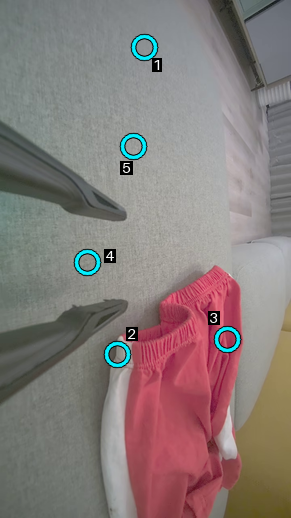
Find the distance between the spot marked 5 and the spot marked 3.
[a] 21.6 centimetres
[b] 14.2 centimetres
[a] 21.6 centimetres
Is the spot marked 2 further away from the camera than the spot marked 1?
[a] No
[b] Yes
[a] No
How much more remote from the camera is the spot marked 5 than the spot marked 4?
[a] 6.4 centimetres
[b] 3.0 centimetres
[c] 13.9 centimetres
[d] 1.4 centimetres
[b] 3.0 centimetres
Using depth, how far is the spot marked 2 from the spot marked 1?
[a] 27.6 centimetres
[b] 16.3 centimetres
[a] 27.6 centimetres
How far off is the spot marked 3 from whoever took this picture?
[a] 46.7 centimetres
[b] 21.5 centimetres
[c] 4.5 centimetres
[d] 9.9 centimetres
[b] 21.5 centimetres
